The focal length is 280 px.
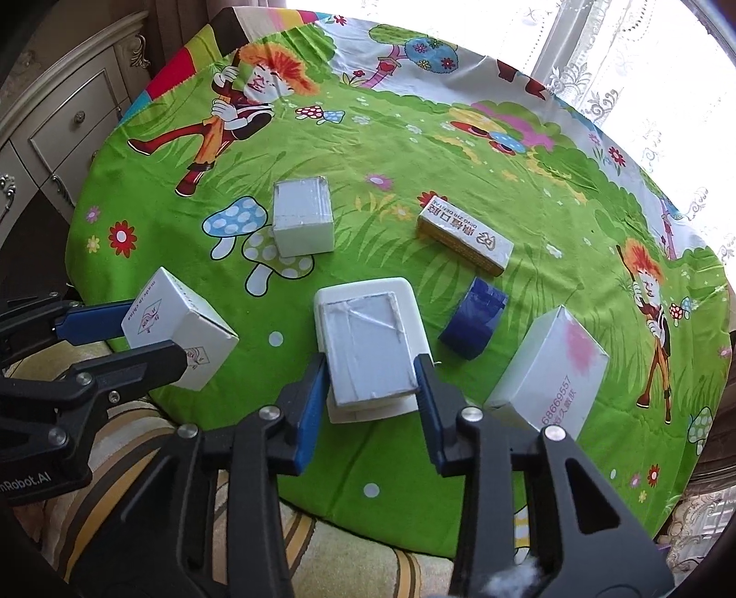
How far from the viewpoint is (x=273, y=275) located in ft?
0.622

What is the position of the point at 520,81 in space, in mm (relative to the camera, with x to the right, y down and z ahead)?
(257, -357, 348)

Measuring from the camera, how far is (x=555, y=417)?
13.5 centimetres

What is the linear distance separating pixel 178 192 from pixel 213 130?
0.091 m

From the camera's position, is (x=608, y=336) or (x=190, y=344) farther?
(x=608, y=336)

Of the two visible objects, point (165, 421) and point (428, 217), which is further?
point (428, 217)

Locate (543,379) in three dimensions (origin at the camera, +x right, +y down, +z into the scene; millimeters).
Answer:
(105, 57, 145)

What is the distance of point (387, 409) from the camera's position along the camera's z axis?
134 mm

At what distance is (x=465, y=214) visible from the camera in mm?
219

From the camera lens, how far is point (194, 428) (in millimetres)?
65

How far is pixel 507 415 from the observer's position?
0.476 feet

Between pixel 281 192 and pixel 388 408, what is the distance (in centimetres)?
15.3

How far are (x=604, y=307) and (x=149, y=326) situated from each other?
361 millimetres

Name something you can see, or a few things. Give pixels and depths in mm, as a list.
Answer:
- dark blue box [474,322]: 168 mm
- cream plastic case [411,316]: 164 mm
- plain white box [304,219]: 174 mm
- yellow-edged dental box [465,237]: 207 mm
- taped grey-white box [368,345]: 109 mm

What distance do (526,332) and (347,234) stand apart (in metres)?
0.159

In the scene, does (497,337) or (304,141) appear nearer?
(497,337)

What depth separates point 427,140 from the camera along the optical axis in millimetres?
290

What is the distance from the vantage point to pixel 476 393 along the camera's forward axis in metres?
0.171
